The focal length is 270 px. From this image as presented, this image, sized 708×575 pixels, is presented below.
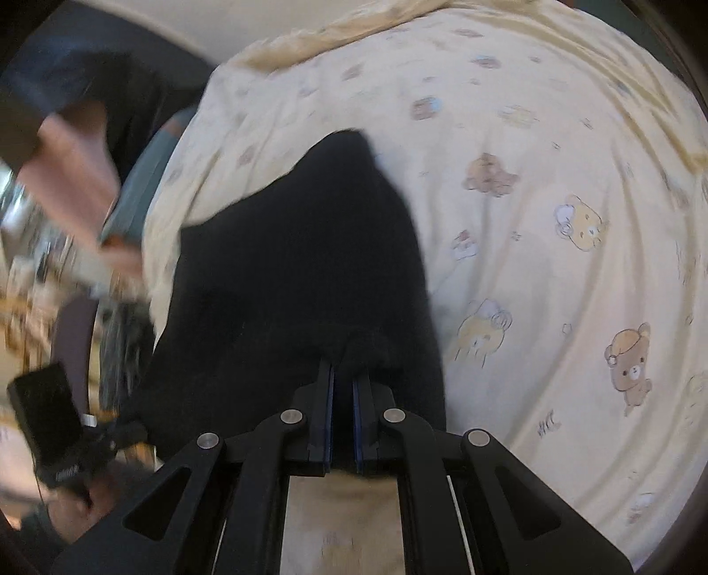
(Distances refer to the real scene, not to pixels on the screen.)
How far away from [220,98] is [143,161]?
337 millimetres

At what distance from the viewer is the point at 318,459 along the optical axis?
0.208 ft

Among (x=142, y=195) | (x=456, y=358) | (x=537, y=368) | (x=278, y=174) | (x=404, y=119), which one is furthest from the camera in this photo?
(x=142, y=195)

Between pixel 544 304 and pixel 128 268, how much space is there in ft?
3.730

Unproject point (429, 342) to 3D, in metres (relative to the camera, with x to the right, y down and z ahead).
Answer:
(0.070, 0.039, 0.214)

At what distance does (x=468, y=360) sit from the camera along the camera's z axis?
202 mm

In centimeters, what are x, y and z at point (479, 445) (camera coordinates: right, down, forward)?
(3.8, 4.2, 6.0)

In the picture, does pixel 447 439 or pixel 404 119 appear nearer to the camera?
pixel 447 439

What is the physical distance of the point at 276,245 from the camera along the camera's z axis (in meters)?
0.324

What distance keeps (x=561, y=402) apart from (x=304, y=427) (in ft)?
0.645

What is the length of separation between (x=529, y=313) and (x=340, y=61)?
0.714 metres

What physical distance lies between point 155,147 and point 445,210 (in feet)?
2.736

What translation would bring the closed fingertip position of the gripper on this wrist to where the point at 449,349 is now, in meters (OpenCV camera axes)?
(0.087, 0.010, 0.084)

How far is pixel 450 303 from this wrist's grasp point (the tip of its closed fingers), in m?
0.136

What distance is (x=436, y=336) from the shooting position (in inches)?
8.70

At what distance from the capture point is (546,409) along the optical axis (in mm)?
152

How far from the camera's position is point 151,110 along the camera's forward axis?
0.599 metres

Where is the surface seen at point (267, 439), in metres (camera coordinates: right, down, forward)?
(-0.021, 0.041, 0.066)

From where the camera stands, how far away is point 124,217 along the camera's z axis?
19.35 inches

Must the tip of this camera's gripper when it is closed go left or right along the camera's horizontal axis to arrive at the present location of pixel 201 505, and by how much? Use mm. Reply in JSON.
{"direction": "left", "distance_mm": 33}

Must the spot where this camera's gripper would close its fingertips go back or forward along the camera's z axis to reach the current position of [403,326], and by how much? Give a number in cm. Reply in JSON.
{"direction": "forward", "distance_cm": 8.7}

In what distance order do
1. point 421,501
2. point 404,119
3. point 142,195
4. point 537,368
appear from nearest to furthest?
point 421,501 → point 537,368 → point 404,119 → point 142,195

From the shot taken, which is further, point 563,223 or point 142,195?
point 142,195

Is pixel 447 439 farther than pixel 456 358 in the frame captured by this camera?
No

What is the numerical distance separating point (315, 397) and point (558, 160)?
1.047 ft

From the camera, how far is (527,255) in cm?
19.7

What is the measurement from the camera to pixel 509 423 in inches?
6.50
